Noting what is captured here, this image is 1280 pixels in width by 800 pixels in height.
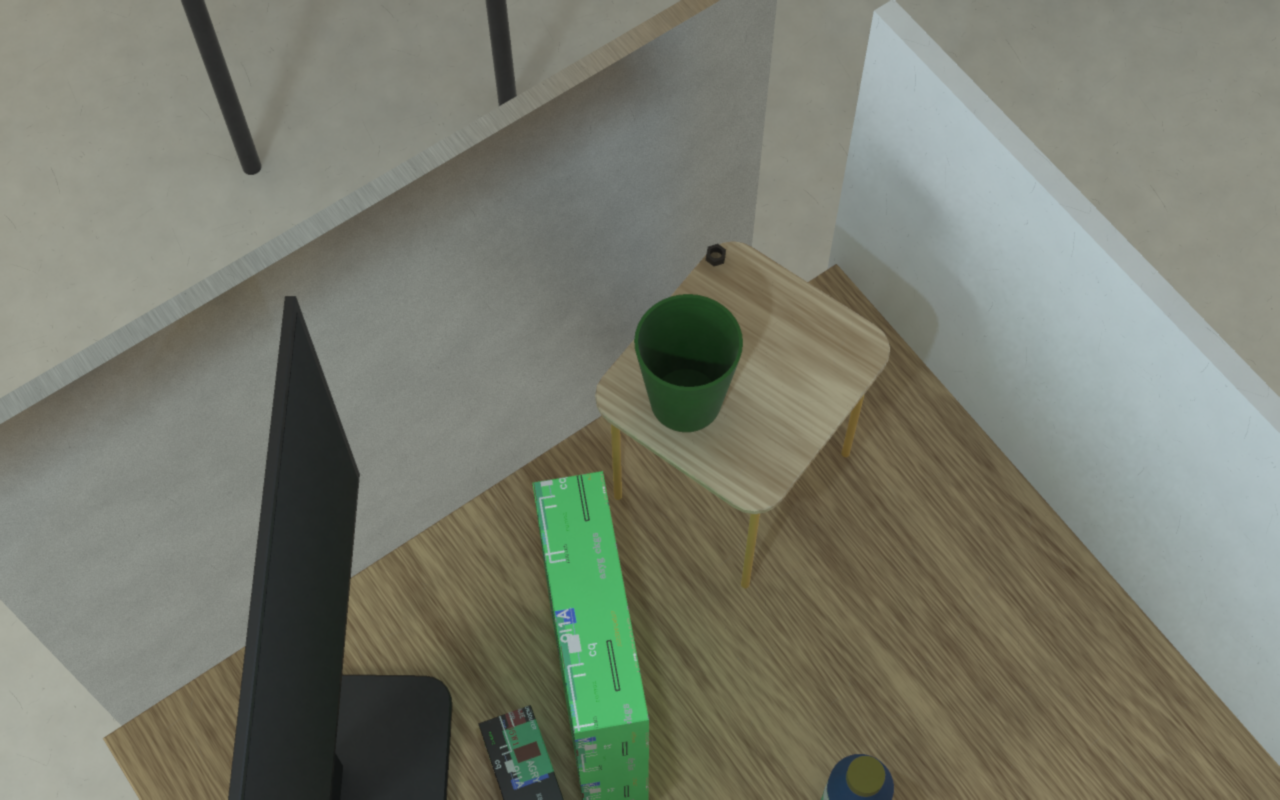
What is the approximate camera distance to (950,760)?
1.58 meters

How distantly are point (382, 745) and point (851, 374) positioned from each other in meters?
0.52

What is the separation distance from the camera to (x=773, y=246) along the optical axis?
2.56 metres

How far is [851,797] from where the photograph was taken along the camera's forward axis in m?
1.46

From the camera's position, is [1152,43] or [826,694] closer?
[826,694]

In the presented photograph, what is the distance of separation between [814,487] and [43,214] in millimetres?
1396

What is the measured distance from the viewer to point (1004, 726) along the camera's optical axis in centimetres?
159.3

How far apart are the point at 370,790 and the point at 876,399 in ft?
1.94

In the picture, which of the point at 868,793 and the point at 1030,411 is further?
the point at 1030,411

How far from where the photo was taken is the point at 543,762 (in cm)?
153.9

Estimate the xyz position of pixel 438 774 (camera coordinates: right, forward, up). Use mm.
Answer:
(-174, 1566, -323)

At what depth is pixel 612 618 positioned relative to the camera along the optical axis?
1.34 meters

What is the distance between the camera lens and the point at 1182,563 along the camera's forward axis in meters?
1.52

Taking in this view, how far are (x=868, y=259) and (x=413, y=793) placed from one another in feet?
2.12

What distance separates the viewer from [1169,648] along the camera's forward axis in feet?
5.33

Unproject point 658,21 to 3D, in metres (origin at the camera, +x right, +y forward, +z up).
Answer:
(0.016, 1.563, 0.326)

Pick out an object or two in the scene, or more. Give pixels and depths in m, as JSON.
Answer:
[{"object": "cup", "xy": [687, 358], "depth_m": 1.485}, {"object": "bottle", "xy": [859, 780], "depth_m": 1.444}]
